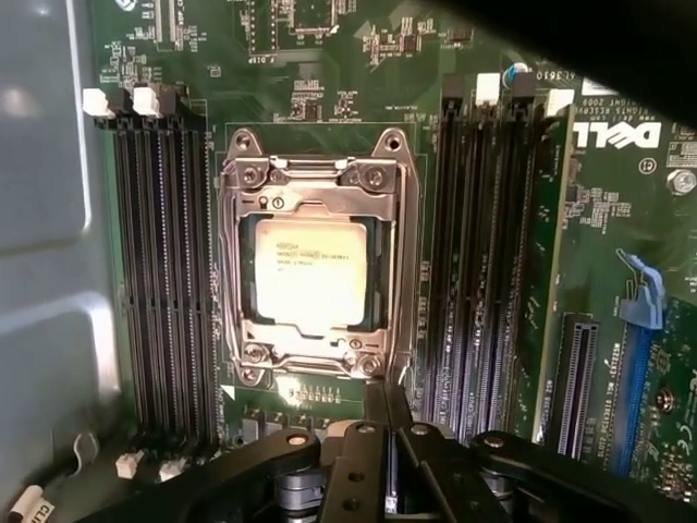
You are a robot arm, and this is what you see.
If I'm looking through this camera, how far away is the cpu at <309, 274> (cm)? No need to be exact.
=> 16
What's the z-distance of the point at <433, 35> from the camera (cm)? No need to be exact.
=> 14
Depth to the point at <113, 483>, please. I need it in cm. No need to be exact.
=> 19
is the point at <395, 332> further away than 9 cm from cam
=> Yes.
